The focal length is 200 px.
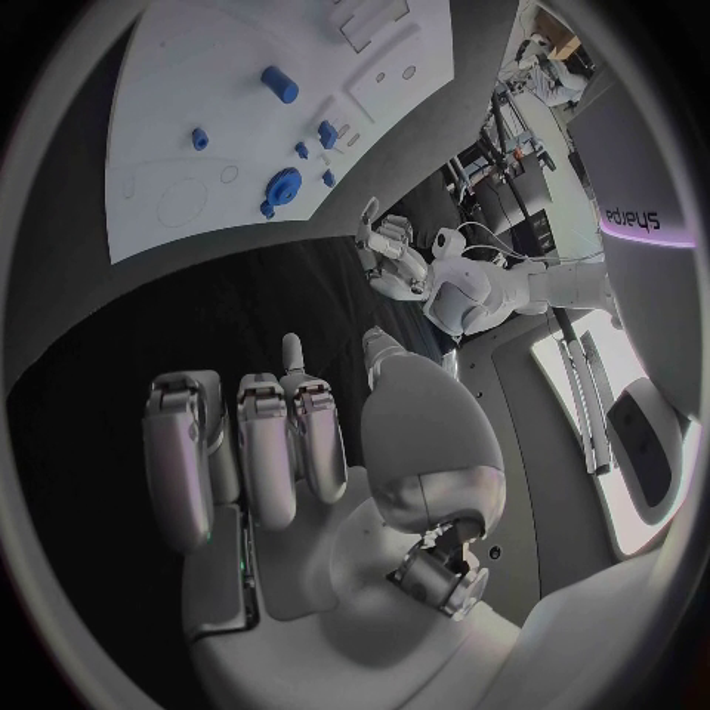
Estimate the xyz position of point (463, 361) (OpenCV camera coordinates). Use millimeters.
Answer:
(1625, 86, 2554)

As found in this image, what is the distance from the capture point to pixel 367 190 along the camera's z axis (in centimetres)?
47.7

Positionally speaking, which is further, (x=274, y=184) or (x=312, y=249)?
(x=312, y=249)

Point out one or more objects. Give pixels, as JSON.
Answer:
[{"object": "board", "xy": [224, 89]}]

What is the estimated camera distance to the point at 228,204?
0.21 metres

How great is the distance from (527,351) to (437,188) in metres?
1.96

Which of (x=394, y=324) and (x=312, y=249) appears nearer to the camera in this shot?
(x=312, y=249)

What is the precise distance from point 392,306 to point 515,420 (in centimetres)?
150.1

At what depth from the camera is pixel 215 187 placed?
17.2 centimetres

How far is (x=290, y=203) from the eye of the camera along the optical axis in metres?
0.32

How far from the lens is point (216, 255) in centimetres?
28.7

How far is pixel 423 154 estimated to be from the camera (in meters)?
0.44

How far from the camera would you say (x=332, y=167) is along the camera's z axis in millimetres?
297

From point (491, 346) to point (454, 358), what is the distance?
56.0 centimetres

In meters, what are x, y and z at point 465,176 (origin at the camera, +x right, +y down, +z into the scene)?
(0.827, -1.014, 1.062)

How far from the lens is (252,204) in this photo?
0.821 ft

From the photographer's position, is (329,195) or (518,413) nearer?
(329,195)

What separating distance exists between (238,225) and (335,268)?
77.4 cm
